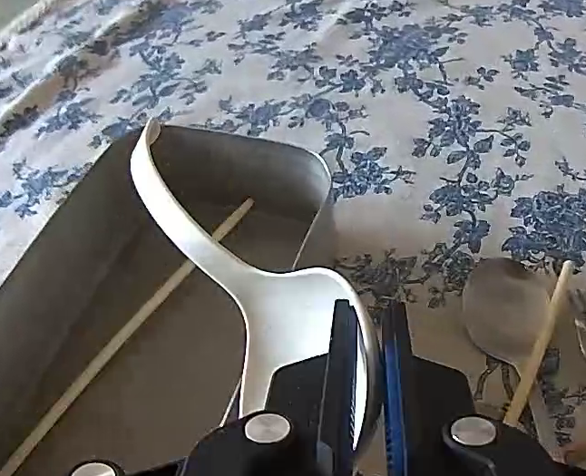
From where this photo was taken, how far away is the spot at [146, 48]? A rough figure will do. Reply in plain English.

Depth: 0.45 m.

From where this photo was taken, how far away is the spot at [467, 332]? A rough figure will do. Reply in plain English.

Depth: 0.25 m.

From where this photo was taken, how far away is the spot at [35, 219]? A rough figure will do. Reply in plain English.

Depth: 0.33 m.

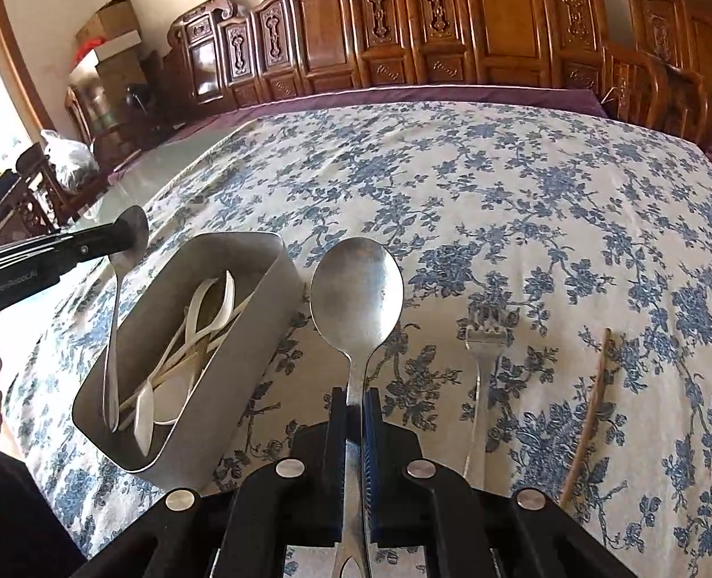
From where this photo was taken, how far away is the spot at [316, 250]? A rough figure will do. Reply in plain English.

Depth: 0.34 m.

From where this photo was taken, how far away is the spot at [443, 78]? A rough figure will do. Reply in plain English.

Depth: 1.08 m.

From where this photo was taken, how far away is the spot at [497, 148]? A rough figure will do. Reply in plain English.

Depth: 0.42 m.

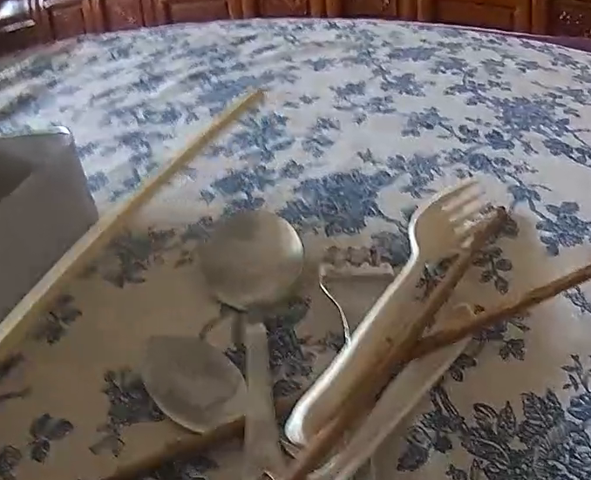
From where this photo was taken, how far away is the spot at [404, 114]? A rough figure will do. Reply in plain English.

Depth: 0.36 m.

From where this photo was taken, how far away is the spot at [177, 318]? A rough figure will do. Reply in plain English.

Depth: 0.21 m.

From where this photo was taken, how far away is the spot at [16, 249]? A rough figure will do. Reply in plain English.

Depth: 0.20 m.

